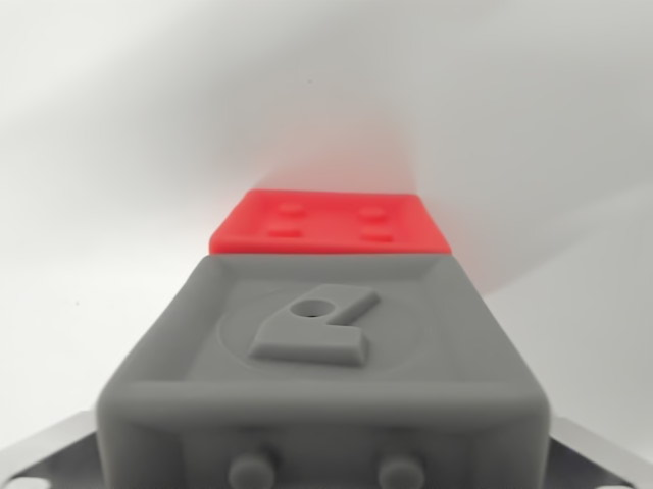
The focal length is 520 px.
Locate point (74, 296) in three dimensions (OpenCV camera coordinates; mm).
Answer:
(-87, 17, 173)

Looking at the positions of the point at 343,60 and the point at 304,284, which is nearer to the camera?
the point at 304,284

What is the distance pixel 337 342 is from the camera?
77 mm

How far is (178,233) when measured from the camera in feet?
0.55

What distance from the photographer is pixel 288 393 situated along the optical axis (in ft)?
0.22

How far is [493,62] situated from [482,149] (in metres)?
0.03

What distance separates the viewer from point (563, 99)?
0.15 meters

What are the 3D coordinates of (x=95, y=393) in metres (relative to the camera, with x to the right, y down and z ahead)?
(-0.086, 0.053, 0.185)

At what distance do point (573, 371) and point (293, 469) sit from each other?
14.4 centimetres

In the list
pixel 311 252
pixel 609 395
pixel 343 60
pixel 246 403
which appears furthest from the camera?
pixel 609 395

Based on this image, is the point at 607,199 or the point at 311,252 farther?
the point at 607,199

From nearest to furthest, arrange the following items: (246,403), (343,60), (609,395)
(246,403)
(343,60)
(609,395)

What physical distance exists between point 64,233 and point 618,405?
0.652ft

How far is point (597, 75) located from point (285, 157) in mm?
95

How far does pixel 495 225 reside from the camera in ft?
0.54

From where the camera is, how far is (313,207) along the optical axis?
14.8cm

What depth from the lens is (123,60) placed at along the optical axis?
15.0 centimetres

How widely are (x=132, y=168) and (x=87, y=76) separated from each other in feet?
0.09

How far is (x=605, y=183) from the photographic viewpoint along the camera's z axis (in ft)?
0.53

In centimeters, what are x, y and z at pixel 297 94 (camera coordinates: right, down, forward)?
(-1.1, -4.5, 15.3)

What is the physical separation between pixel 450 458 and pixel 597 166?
0.12 metres

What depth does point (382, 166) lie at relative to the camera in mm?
160

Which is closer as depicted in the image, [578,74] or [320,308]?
[320,308]
